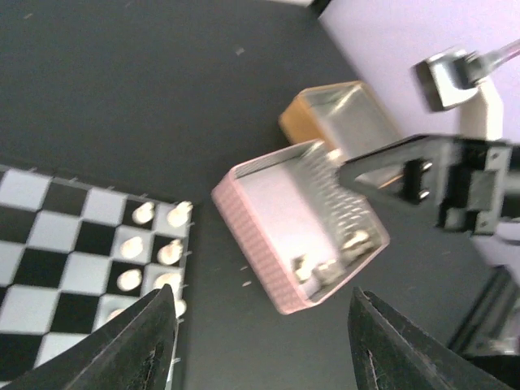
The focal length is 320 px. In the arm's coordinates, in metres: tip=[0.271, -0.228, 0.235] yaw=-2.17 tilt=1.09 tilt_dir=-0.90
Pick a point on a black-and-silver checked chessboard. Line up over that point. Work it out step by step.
Black-and-silver checked chessboard: pixel (66, 227)
Where the gripper would land: (128, 362)
Offset right in the picture: about -0.077 m
Offset up in the picture: about 0.098 m
Picture right, in the arm's axes = (cos(yaw), sin(yaw)) = (cos(-2.17), sin(-2.17)) = (-0.564, -0.826)
Picture up, in the arm's axes = (-sin(yaw), cos(yaw)) = (0.826, -0.564)
Move = offset right * picture right + offset up * picture up = -0.077 * (-0.564, -0.826) + 0.098 * (0.826, -0.564) = (0.124, 0.008) m
New position = tip + move = (0.271, -0.228) + (0.124, 0.008) = (0.395, -0.220) m
Distance to move = sqrt(0.124^2 + 0.008^2) = 0.124 m
Lined up before moving (within 0.02 m)? 0.124 >= 0.02, so no
